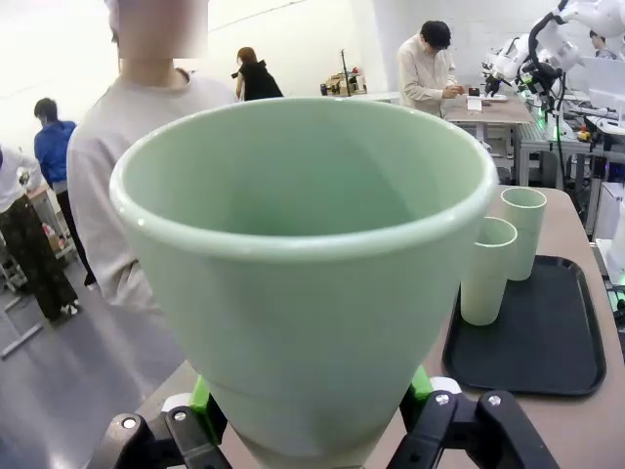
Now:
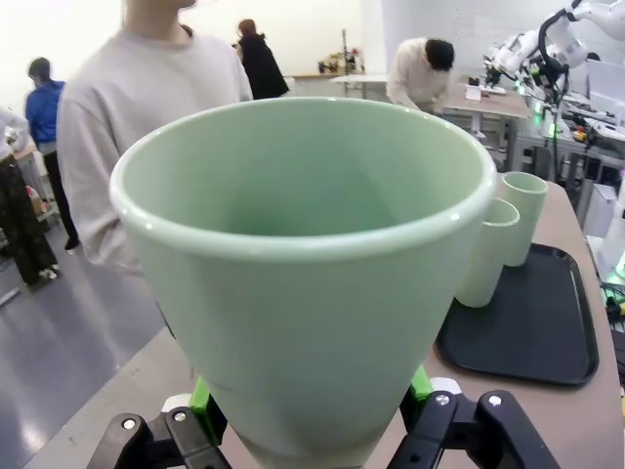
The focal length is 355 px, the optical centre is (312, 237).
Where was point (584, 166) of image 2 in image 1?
[591, 165]
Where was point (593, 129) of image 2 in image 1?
[596, 127]
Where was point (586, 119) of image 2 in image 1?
[588, 117]
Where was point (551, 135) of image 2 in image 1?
[555, 138]
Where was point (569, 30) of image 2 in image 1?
[559, 33]
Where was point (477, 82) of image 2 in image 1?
[477, 92]
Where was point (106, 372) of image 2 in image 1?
[132, 403]
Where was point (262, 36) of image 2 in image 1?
[262, 63]
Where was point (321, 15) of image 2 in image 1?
[320, 36]
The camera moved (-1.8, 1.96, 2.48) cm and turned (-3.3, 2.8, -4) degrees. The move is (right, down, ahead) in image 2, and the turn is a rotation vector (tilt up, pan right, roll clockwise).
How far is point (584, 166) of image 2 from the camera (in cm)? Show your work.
Match in image 1: (591, 165)
Lens distortion: too large to triangulate
Depth by eye: about 186.1 cm
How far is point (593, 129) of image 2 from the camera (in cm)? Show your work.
Match in image 1: (596, 127)
Lens distortion: too large to triangulate
Depth by eye: about 174.7 cm
